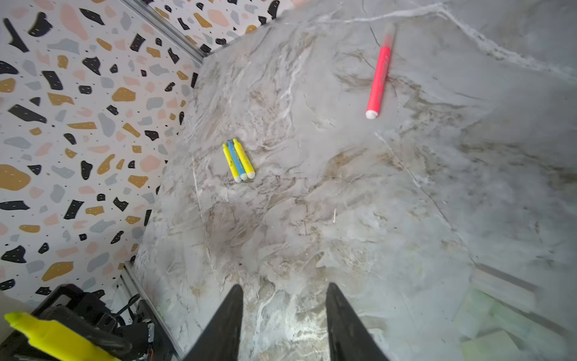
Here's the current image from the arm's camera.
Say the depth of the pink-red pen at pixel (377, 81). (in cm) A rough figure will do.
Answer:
roughly 27 centimeters
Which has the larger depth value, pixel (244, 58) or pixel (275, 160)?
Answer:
pixel (244, 58)
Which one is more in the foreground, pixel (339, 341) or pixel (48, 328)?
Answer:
pixel (339, 341)
